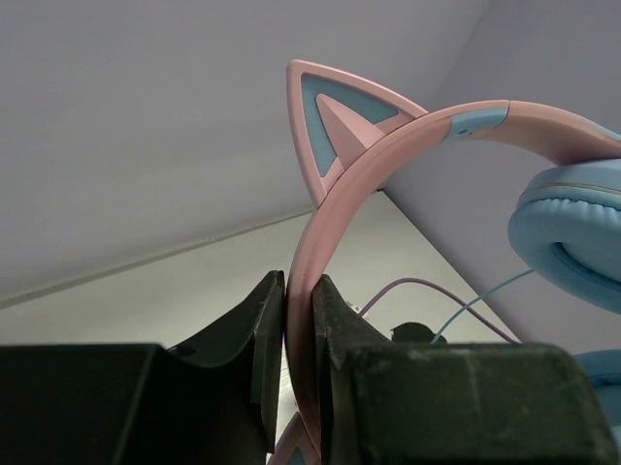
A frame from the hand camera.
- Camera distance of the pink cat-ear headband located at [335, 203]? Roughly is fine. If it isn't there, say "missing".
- 5 inches
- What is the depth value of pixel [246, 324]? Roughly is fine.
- 4 inches
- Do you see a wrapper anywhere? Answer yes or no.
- no
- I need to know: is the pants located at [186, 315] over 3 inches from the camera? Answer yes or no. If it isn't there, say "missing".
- missing
